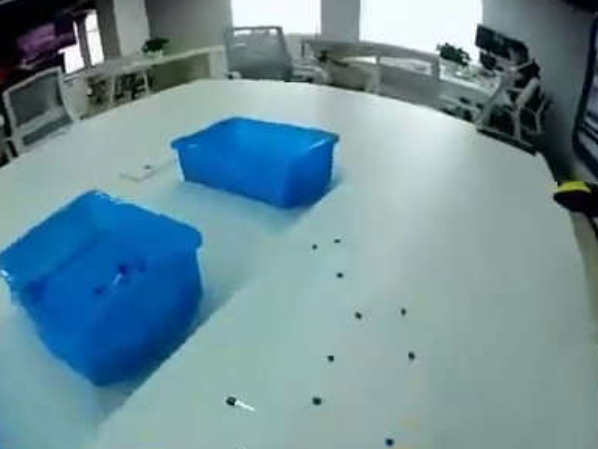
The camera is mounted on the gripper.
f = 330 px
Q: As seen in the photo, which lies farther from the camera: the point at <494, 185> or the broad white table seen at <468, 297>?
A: The point at <494, 185>
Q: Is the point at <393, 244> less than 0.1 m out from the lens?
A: No
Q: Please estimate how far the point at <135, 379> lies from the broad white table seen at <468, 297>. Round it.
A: Roughly 0.26 m
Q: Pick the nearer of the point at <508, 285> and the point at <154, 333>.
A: The point at <154, 333>
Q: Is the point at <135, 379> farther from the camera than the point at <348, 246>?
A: No
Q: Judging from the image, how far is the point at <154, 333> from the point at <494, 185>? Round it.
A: Roughly 0.50 m
